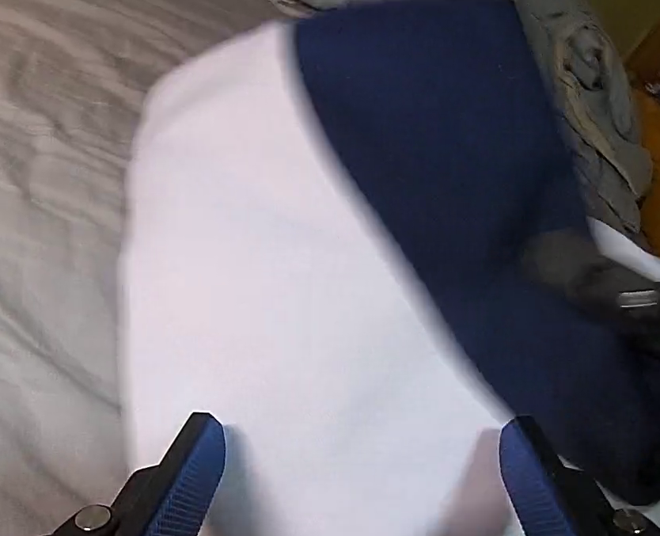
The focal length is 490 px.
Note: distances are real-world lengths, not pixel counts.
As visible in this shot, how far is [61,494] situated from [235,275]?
0.092 m

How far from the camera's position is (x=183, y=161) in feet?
0.516

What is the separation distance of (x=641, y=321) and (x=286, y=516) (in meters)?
0.104

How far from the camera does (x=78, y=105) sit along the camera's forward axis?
24.7 centimetres

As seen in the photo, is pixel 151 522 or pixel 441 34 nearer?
pixel 151 522

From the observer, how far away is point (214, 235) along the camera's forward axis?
142 millimetres

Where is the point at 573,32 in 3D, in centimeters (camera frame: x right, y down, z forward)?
(42.9, -43.3, 72.2)

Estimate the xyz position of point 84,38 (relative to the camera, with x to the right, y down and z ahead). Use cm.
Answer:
(-17.7, -16.5, 28.9)

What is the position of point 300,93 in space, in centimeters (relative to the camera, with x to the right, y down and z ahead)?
(-1.0, -5.6, 14.9)

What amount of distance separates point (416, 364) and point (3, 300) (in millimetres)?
150

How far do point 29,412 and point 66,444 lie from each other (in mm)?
17

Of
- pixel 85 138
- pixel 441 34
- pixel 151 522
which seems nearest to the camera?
pixel 151 522

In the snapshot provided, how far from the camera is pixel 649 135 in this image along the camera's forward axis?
870 mm

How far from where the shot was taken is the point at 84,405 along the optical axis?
15.0 cm

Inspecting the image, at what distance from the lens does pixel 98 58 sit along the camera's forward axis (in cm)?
28.4

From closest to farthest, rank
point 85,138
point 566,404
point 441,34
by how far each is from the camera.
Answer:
1. point 566,404
2. point 441,34
3. point 85,138

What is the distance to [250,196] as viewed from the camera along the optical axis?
0.470 ft

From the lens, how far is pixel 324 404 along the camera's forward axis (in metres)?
0.121

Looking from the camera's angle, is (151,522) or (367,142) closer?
(151,522)

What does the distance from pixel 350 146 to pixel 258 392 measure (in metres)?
0.074

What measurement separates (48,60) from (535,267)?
0.302 m

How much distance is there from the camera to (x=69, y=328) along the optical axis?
0.165 meters

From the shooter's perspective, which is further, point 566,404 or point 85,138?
point 85,138
